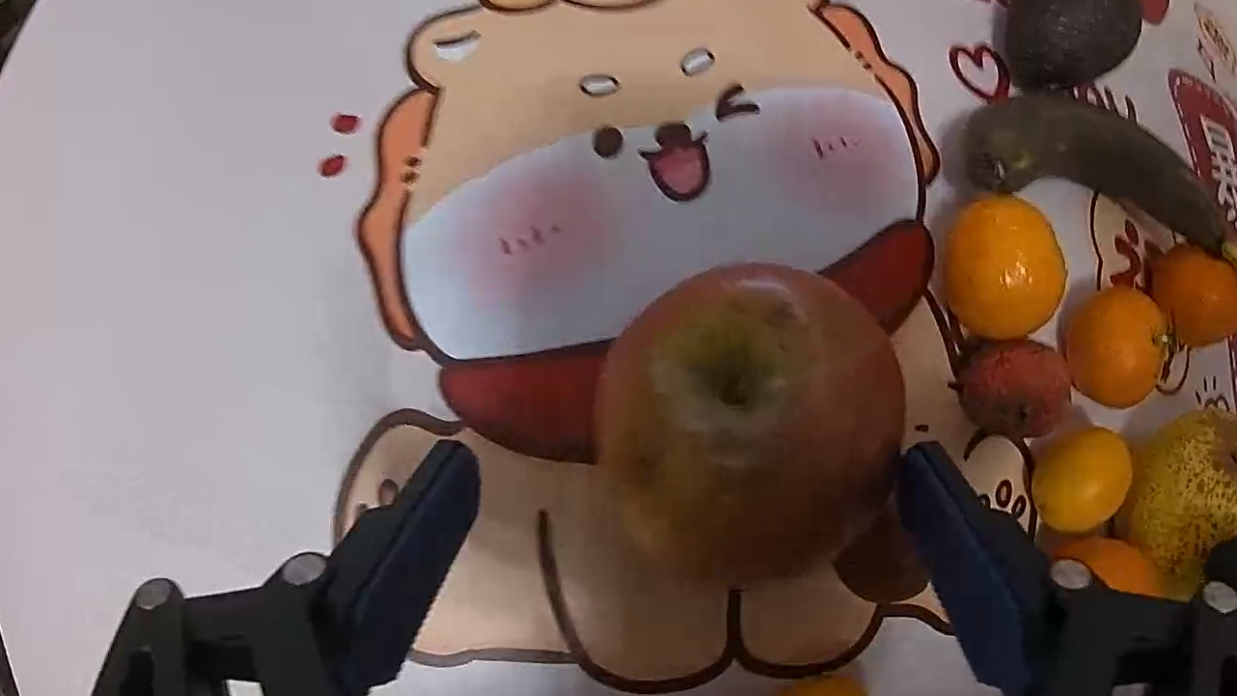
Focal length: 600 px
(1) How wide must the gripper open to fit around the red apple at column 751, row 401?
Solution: approx. 5.8 centimetres
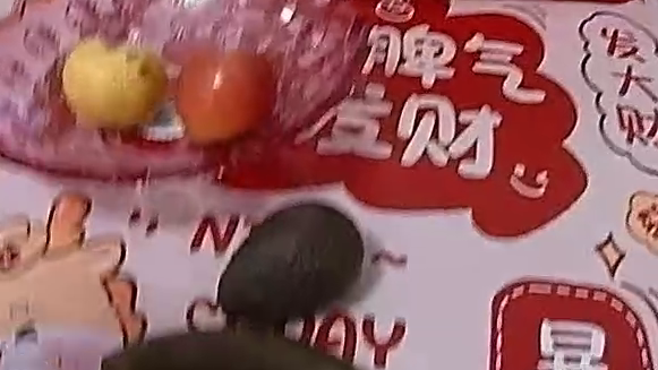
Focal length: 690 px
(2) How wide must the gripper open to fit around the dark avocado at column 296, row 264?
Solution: approx. 5.4 centimetres
